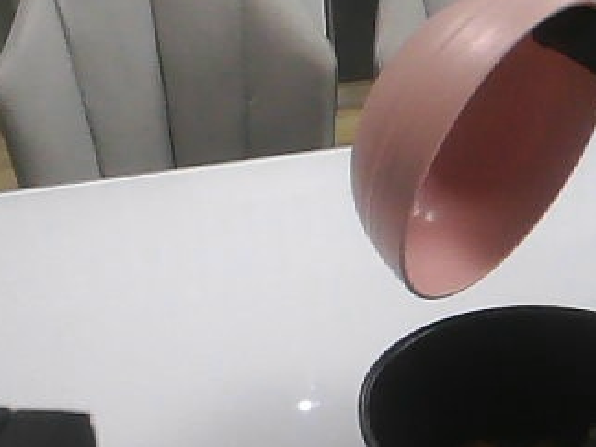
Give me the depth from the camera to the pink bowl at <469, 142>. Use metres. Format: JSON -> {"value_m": 0.411}
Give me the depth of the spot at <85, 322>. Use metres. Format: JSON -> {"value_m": 0.668}
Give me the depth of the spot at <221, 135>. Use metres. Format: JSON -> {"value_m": 1.409}
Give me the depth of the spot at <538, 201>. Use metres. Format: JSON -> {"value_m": 0.408}
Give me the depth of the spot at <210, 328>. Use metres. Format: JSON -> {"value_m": 0.648}
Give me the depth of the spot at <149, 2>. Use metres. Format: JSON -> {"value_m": 1.389}
